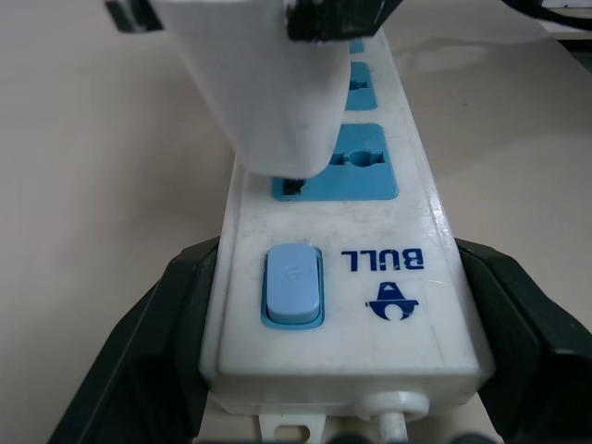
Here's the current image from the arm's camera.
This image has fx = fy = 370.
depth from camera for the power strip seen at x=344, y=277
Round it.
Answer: about 8 cm
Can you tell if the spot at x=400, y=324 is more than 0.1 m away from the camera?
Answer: no
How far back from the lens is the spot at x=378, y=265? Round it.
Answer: about 8 cm
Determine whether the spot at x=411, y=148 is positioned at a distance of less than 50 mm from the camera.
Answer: no
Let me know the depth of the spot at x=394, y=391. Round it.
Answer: about 7 cm
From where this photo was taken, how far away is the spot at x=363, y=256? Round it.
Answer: about 8 cm
